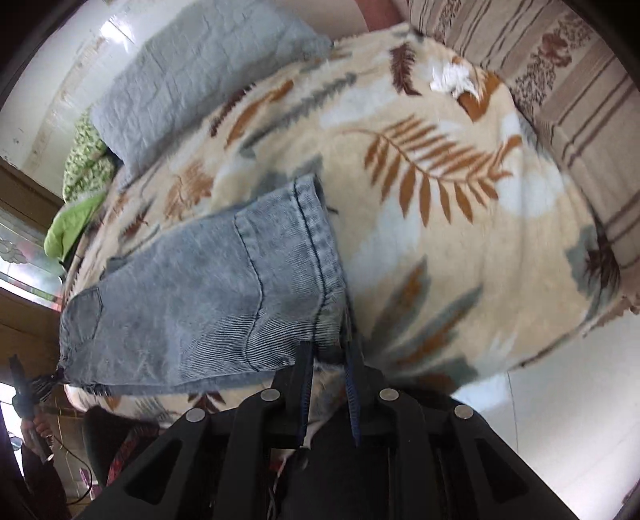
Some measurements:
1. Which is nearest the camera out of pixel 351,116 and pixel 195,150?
Pixel 351,116.
